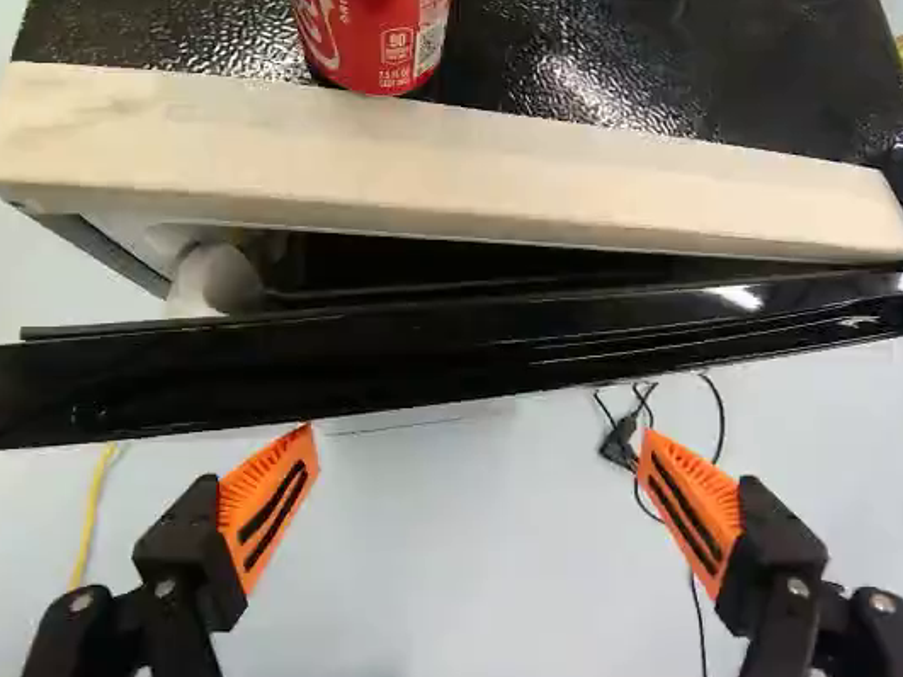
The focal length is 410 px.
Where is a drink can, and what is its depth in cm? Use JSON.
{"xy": [361, 12], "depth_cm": 14.6}
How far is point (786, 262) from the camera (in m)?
0.221
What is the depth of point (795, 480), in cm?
113.6
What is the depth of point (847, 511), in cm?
115.6
